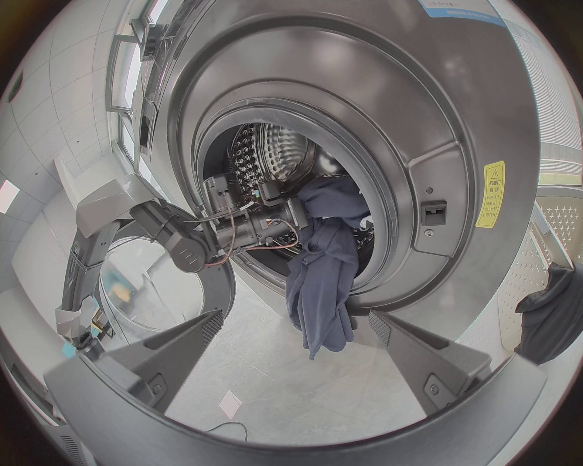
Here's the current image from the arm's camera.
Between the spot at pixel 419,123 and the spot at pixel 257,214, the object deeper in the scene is the spot at pixel 257,214.
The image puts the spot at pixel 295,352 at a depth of 0.475 metres.
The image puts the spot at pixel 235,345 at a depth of 0.594 metres.
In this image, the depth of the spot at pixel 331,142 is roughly 0.110 metres.
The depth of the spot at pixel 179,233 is 0.184 metres.
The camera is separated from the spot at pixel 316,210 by 0.222 metres.
